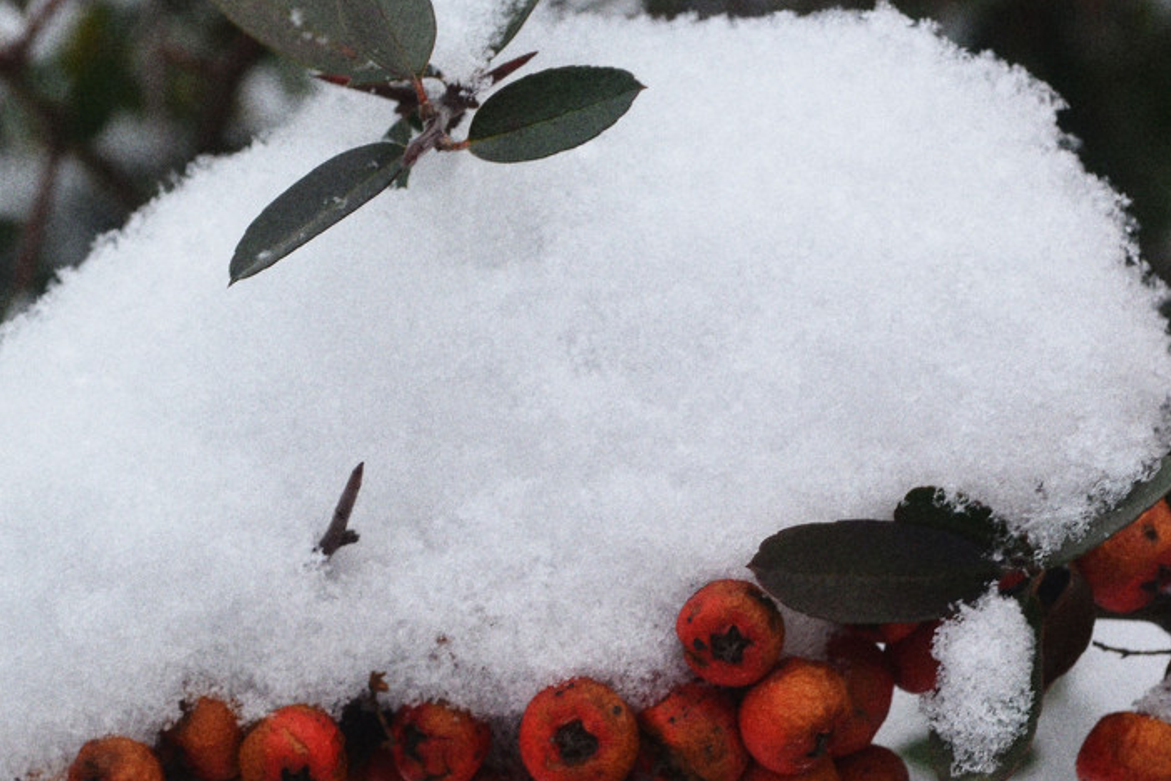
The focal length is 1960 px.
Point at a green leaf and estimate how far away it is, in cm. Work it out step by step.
Pixel: (871, 571)
Endpoints: (751, 566), (998, 573)
Size in pixels = sqrt((998 - 751)^2 + (573 - 566)^2) = 247 px
Real size: about 1.4 cm
Distance from the camera = focal length * real size / size in pixels = 1960 * 1.4 / 247 = 11.1 cm
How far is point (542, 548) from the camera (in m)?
0.12
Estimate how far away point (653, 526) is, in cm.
11.8
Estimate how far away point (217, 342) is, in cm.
12.6
